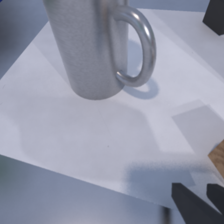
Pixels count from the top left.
Query: fingers -> the mug near x=100, y=44: lateral, vertical, depth? Reply in plain English.
Result: Measured from the fingertips in the gripper frame, the mug near x=100, y=44 lies 66 millimetres left, 106 millimetres up and 21 millimetres forward.
